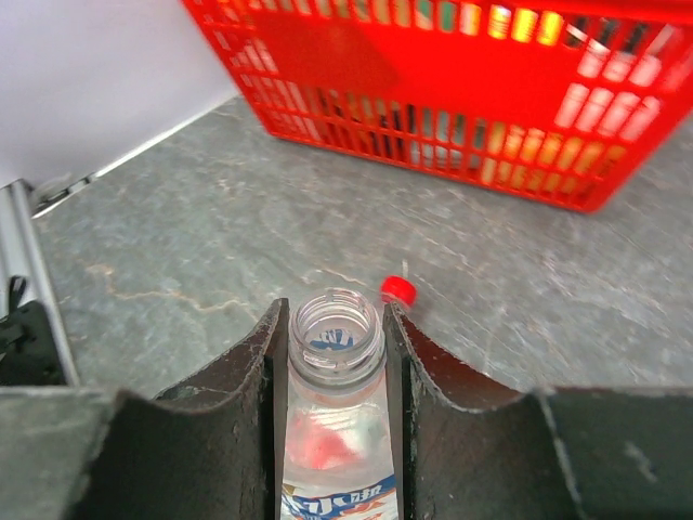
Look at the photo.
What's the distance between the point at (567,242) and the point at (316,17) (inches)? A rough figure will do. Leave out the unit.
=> 12
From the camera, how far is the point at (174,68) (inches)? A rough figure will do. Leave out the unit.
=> 23
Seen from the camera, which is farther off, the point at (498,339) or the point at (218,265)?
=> point at (218,265)
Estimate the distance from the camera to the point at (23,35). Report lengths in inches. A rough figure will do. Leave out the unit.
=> 18
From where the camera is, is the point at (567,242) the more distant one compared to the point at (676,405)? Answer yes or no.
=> Yes.
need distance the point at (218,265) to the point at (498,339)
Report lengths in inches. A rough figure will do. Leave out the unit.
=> 11
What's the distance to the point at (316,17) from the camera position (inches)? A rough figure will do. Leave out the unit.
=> 13
